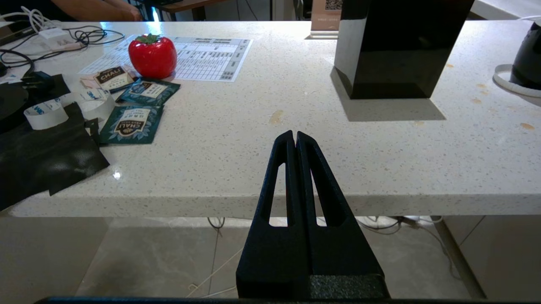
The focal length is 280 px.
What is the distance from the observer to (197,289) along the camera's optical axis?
3.572 ft

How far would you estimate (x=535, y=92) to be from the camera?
441mm

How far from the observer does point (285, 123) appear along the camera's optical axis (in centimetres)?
39.5

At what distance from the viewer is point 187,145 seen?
0.36 meters

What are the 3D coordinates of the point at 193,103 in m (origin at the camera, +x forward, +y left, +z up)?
(0.436, 0.121, 0.077)

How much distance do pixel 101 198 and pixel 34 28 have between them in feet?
1.90

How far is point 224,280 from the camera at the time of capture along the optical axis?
1.11 meters

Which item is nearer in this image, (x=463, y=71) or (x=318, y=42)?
(x=463, y=71)

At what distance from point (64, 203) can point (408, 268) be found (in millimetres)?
1221

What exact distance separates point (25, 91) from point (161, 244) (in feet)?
3.13

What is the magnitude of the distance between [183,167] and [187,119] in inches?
4.07

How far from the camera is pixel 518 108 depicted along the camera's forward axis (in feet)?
1.39

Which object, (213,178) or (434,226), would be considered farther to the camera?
(434,226)

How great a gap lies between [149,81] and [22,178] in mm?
234

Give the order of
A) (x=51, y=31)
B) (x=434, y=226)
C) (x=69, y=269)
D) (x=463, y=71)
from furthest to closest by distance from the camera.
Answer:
(x=434, y=226) → (x=69, y=269) → (x=51, y=31) → (x=463, y=71)

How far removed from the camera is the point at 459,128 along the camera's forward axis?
1.263 ft

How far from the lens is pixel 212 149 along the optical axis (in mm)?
350

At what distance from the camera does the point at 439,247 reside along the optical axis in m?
1.18

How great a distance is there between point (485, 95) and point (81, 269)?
56.20 inches

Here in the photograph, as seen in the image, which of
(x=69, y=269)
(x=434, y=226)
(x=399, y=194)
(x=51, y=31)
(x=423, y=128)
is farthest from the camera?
(x=434, y=226)

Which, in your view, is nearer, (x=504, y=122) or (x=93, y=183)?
(x=93, y=183)

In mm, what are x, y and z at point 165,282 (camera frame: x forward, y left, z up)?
(1111, 428, -531)

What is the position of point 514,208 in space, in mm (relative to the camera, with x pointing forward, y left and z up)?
(313, -280, -65)
